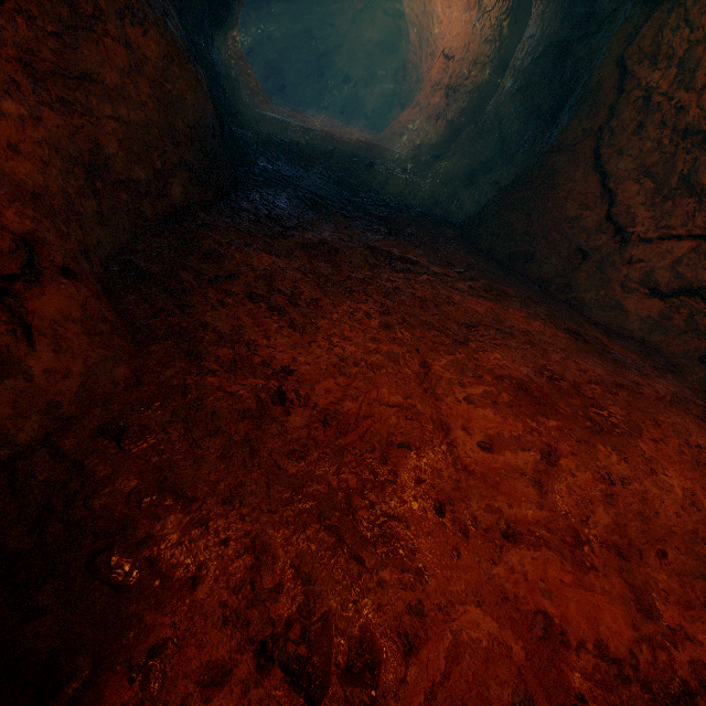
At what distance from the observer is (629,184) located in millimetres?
3988

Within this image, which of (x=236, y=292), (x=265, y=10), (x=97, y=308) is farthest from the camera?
(x=265, y=10)

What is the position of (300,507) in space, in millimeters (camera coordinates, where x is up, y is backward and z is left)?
(-595, -1355, 201)

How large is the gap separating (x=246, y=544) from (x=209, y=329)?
115 cm

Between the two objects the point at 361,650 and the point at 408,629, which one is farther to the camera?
the point at 408,629

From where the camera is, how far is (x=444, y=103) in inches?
347

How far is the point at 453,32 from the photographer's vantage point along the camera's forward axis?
29.8 ft

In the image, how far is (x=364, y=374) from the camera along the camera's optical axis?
2078 mm

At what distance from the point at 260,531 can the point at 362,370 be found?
1.07 m

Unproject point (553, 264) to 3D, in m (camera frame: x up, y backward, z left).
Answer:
(1.08, -4.30, -2.44)

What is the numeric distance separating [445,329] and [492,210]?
3049mm

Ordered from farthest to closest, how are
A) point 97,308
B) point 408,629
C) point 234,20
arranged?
1. point 234,20
2. point 97,308
3. point 408,629

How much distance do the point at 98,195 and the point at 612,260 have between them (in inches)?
187

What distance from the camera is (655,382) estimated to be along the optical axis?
2.92m

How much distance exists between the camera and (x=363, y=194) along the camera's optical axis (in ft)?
17.7

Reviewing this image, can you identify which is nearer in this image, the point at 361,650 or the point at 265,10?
the point at 361,650

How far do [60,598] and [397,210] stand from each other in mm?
5113

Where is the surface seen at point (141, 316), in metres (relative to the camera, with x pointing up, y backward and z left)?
(0.19, -1.77, 1.06)

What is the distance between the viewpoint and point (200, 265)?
7.80 feet

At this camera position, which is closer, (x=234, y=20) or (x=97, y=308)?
(x=97, y=308)

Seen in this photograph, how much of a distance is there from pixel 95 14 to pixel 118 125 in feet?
1.94

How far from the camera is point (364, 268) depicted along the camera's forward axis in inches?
124

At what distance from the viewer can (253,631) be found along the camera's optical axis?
1038mm
